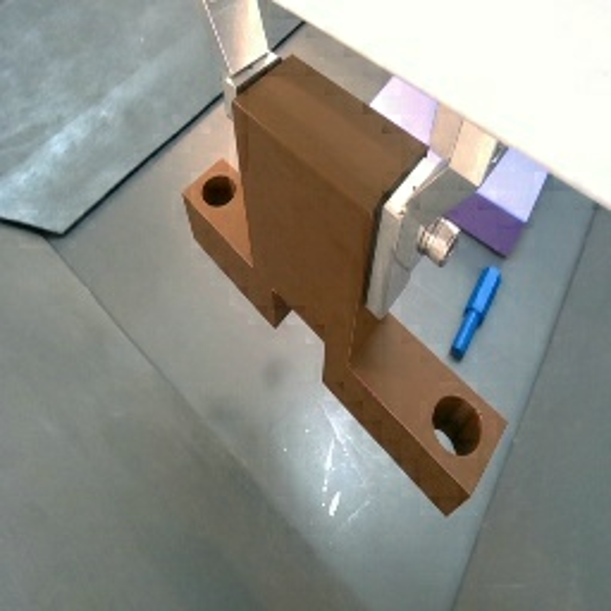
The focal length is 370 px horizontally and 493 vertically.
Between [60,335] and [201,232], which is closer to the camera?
[201,232]

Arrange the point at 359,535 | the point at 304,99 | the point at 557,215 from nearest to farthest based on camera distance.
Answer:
the point at 304,99 → the point at 359,535 → the point at 557,215

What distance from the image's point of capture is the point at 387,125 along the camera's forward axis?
115 millimetres

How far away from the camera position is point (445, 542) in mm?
340

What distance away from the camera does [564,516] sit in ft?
0.987

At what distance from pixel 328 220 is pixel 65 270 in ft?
1.479

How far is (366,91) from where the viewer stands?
0.614 meters

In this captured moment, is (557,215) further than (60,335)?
Yes

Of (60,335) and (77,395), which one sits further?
(60,335)

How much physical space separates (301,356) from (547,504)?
24.8 centimetres

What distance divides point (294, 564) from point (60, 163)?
470 millimetres

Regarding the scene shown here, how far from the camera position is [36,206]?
474 millimetres

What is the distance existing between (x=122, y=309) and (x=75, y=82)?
0.818 feet

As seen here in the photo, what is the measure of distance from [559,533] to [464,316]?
0.190 m

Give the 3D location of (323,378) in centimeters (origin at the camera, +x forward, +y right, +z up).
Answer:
(17.6, 1.2, -2.6)

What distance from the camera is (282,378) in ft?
1.341

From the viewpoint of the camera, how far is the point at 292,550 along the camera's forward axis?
0.319 m

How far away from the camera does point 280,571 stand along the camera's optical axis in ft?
0.974

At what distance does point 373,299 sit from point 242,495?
260 mm

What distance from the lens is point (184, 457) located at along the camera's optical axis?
33.7 centimetres

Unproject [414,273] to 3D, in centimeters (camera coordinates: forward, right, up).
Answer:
(46.4, 14.4, 3.0)

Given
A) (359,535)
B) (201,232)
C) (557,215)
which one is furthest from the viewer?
(557,215)

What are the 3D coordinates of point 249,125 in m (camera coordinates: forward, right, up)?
(0.120, -0.016, 0.044)
